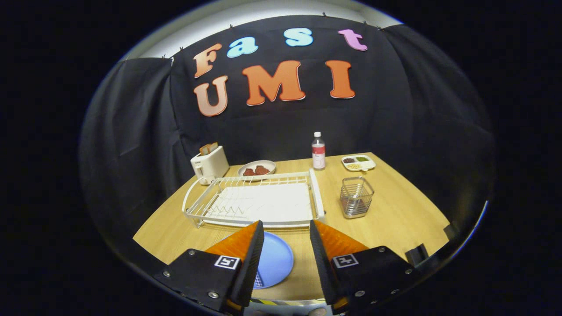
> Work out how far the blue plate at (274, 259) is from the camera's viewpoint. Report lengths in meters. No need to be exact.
Around 0.25 meters
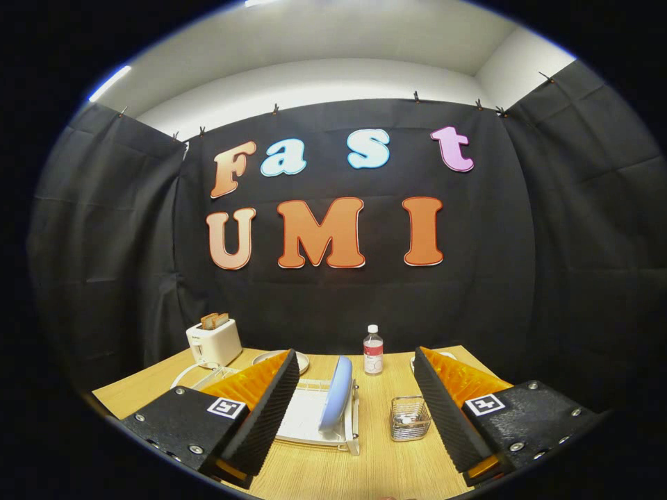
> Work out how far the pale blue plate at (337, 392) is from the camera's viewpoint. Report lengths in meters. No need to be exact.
Around 0.28 meters
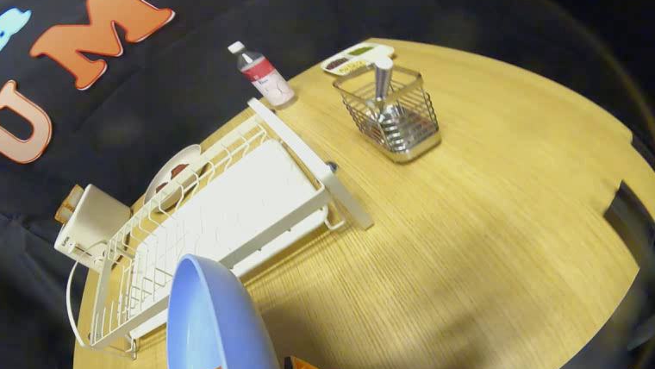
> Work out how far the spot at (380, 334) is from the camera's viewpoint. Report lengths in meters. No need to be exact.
Around 0.20 meters
